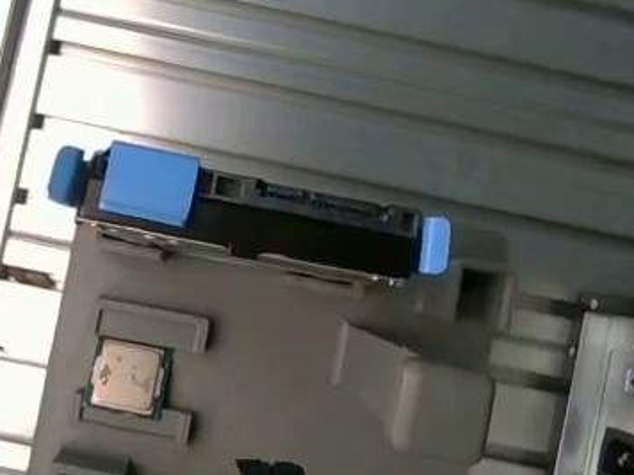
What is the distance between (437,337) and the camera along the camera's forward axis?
1.215 ft

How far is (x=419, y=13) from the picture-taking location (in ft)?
1.24

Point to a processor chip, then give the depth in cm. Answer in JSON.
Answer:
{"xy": [129, 378], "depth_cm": 33.5}

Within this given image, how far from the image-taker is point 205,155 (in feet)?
1.18

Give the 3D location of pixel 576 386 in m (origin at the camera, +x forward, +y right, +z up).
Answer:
(0.377, 0.130, -0.076)

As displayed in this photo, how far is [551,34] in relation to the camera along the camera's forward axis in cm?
38.9

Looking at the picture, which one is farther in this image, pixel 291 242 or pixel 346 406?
pixel 346 406

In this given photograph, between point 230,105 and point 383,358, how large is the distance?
163 mm

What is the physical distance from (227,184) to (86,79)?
0.18 metres

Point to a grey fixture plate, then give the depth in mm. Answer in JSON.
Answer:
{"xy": [259, 408], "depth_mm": 354}

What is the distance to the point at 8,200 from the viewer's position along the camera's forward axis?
1.123ft

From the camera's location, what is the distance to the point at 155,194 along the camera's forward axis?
0.20 m

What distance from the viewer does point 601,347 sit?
377mm

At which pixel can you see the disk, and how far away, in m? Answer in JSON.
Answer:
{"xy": [257, 225], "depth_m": 0.208}

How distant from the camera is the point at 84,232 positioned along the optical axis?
0.34 m

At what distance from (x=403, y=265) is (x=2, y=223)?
22.6 cm

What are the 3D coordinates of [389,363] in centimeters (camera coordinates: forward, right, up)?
(25.6, 2.5, -4.5)

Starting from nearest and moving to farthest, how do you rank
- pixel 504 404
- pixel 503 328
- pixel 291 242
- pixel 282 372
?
pixel 291 242
pixel 503 328
pixel 282 372
pixel 504 404

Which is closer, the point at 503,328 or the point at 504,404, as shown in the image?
the point at 503,328

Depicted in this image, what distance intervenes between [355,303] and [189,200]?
177 mm
